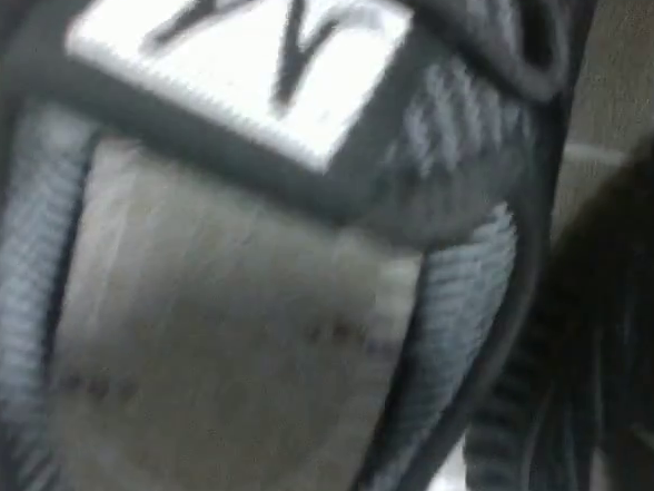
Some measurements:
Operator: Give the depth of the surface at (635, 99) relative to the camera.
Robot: Around 20.4 cm.
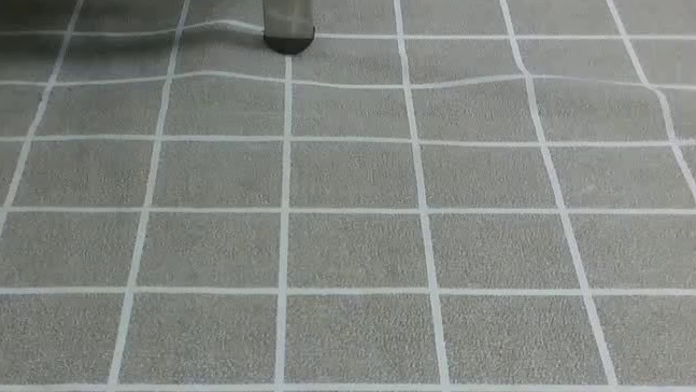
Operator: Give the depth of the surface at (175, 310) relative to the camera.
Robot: Around 29.8 cm.
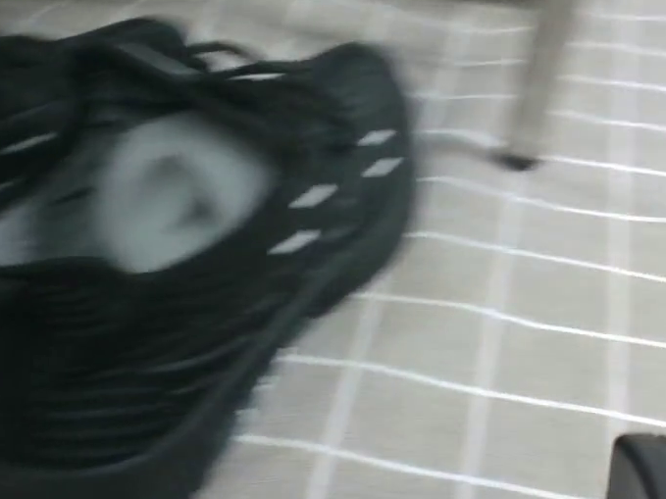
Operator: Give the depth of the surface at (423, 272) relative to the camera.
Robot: Around 36.9 cm.
